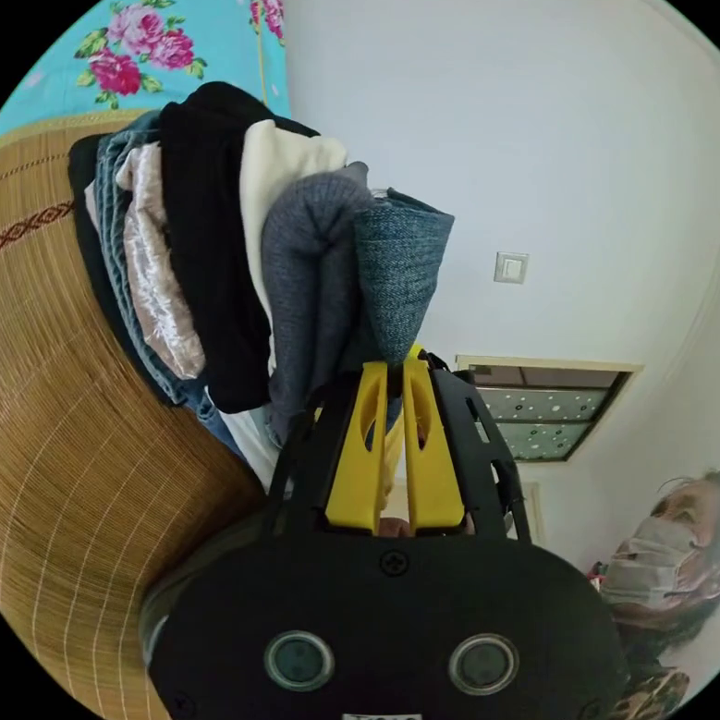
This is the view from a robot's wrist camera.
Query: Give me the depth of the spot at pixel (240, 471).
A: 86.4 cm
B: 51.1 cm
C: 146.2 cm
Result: B: 51.1 cm
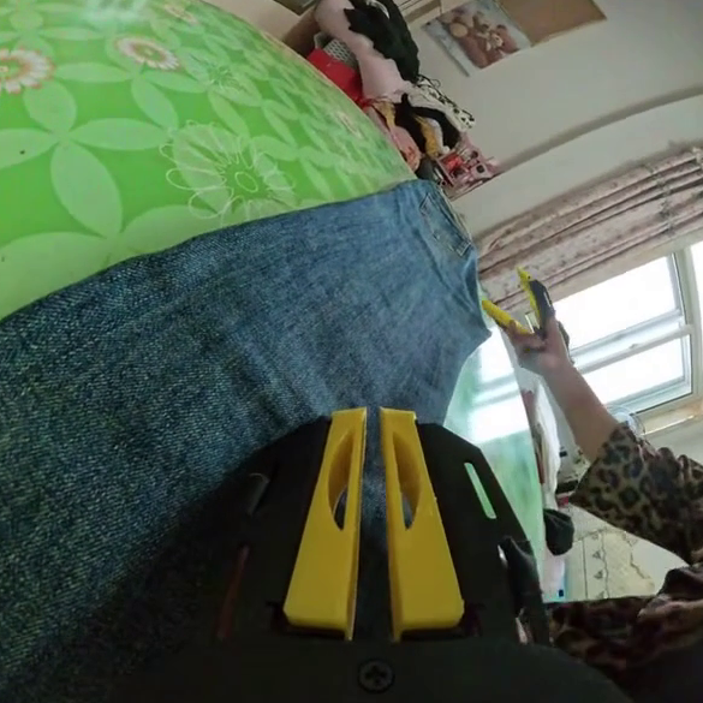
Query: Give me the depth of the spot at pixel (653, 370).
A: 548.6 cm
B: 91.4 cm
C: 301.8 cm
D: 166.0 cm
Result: C: 301.8 cm
